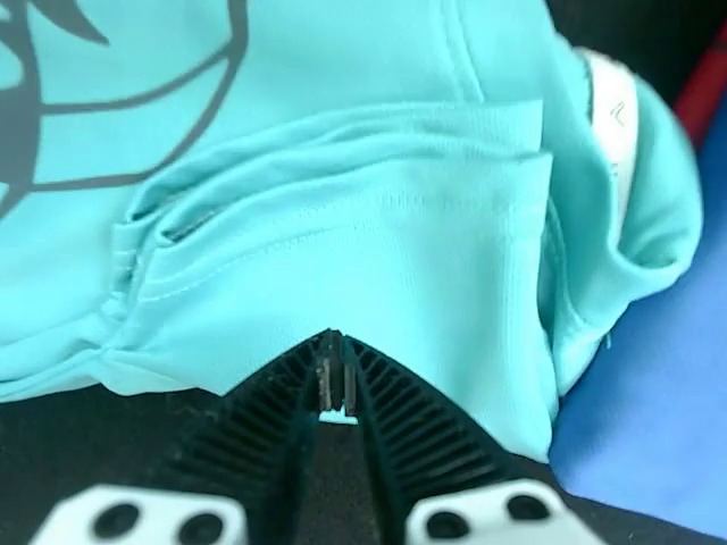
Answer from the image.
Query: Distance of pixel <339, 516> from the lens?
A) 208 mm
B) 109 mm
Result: A
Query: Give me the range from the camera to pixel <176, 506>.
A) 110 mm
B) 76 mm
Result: B
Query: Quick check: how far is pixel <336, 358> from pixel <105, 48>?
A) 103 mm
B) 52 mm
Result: A
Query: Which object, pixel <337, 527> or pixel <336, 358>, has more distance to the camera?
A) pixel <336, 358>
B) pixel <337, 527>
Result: B
